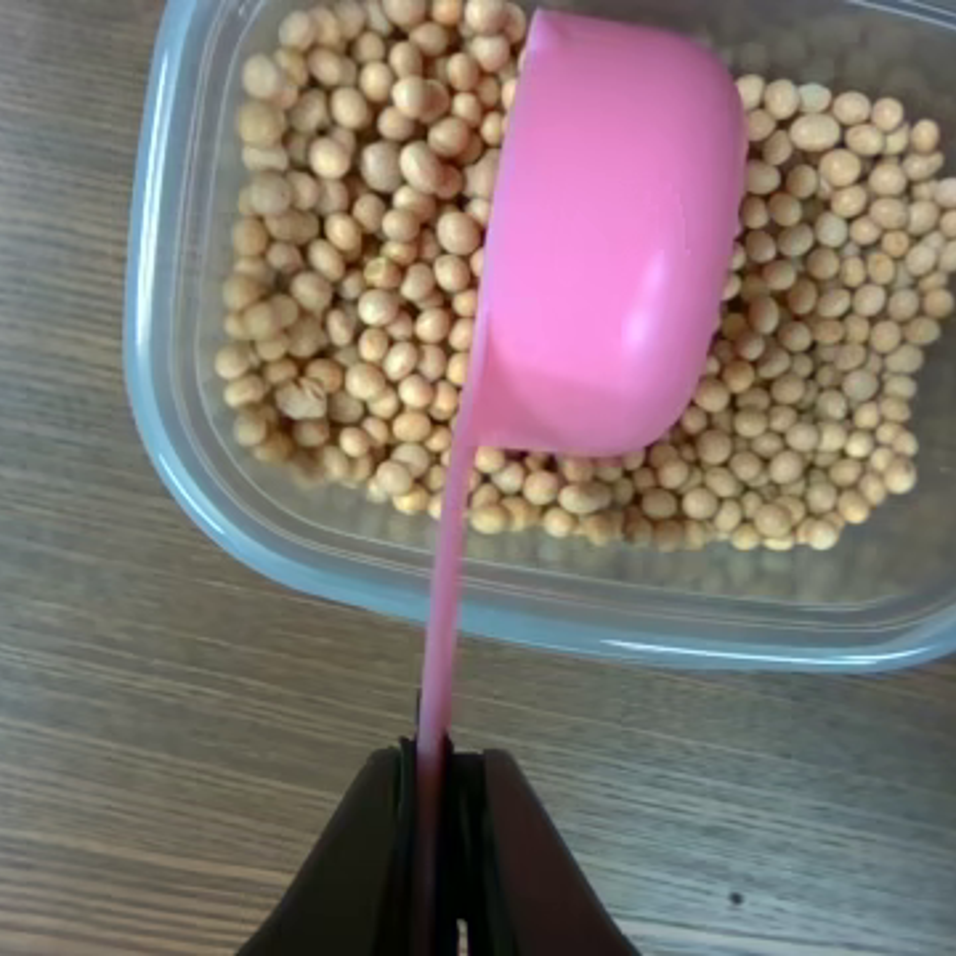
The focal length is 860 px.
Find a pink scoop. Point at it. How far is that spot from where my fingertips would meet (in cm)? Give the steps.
Where the fingertips would meet: at (440, 793), depth: about 9.5 cm
Pink scoop: at (614, 227), depth: about 12.5 cm
Ahead = object depth - fingertip depth = 12.5 - 9.5 = 3.0 cm
Right of the fingertips: about 2.5 cm
Down from the fingertips: about -7.1 cm
Straight-line distance = sqrt(ahead^2 + right^2 + down^2) = sqrt(3.0^2 + 2.5^2 + (-7.1)^2) = 8.1 cm
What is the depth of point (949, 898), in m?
0.235
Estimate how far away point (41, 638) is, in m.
0.213
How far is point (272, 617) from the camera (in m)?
0.214
